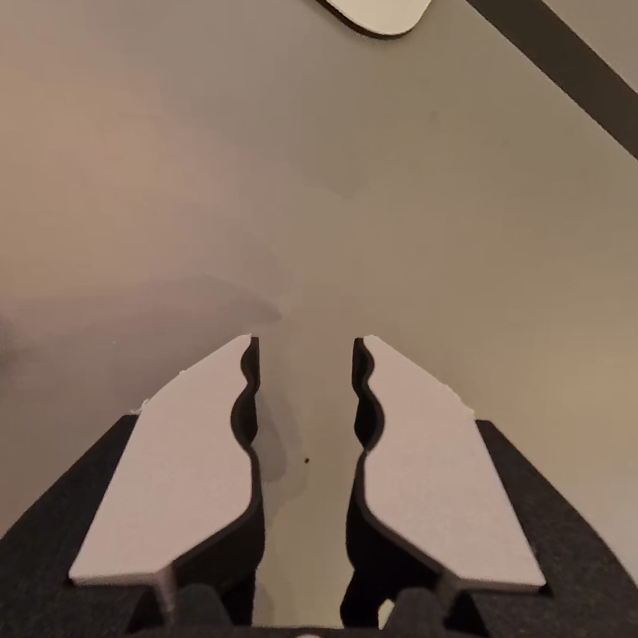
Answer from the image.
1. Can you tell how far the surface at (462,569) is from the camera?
2.3 inches
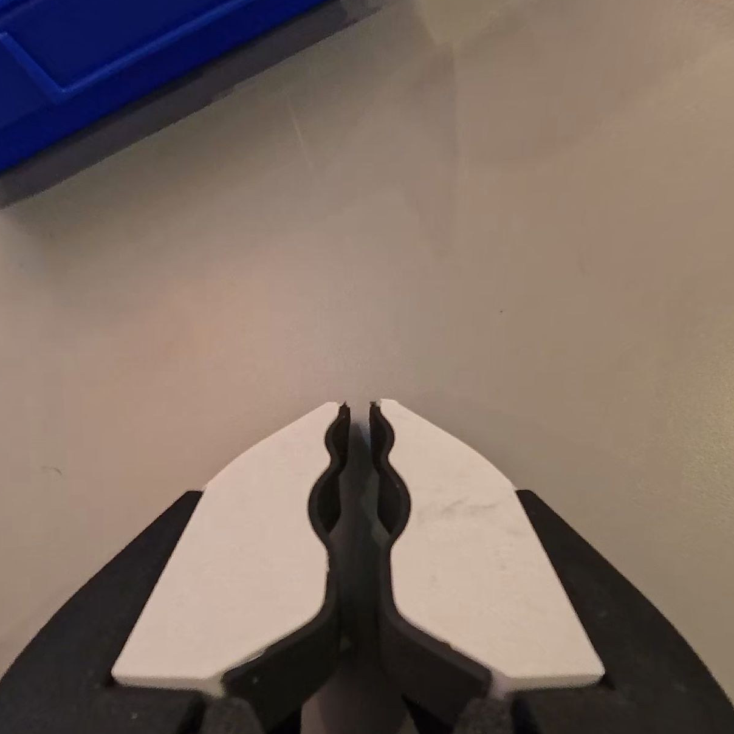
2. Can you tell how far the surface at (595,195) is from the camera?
6.5 inches
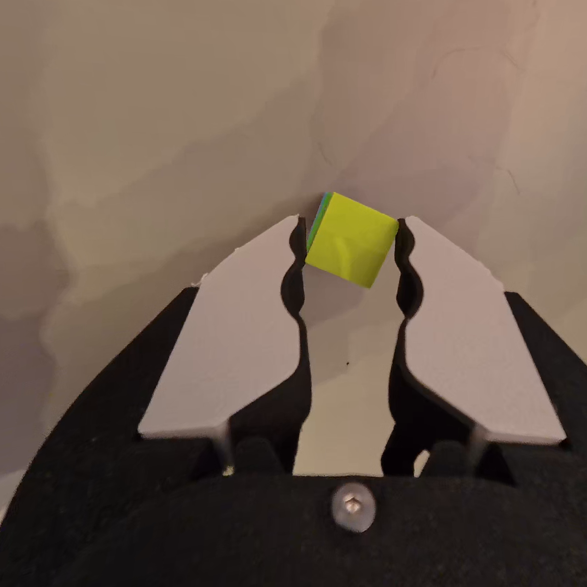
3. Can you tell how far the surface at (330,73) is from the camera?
7.7 inches
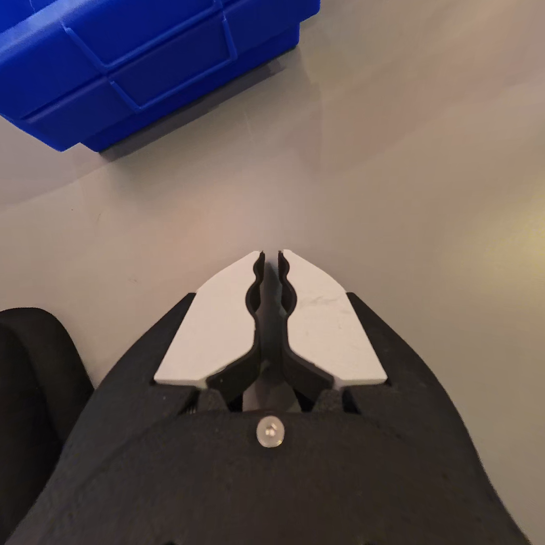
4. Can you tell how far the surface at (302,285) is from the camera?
3.9 inches
